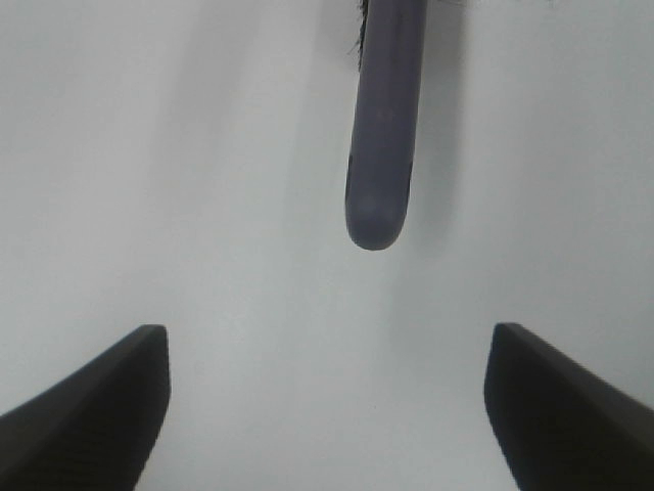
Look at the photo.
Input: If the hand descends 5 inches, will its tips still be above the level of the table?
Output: Yes
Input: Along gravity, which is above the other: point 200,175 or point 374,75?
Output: Point 374,75
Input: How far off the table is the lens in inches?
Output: ~13.8 inches
